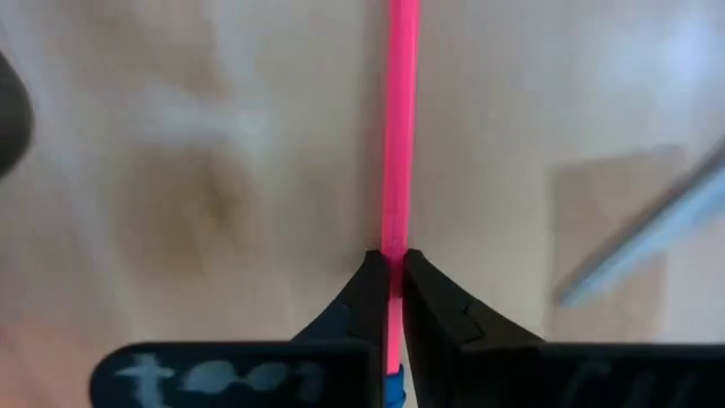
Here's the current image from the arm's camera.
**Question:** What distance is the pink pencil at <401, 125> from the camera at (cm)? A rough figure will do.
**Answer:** I'd say 9 cm.

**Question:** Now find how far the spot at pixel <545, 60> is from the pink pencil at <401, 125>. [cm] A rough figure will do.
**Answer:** About 4 cm, straight-line.

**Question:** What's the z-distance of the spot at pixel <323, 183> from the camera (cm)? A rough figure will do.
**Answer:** Roughly 10 cm from the viewpoint.

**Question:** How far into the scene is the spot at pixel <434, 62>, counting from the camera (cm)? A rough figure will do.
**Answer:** Its depth is about 9 cm.

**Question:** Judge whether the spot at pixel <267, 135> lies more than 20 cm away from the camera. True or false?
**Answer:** False

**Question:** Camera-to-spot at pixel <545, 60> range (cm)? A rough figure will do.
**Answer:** Around 10 cm.

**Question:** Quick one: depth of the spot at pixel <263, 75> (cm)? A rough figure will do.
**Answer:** Close to 9 cm.

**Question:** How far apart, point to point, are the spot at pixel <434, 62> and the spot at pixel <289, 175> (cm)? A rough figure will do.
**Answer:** Roughly 5 cm.

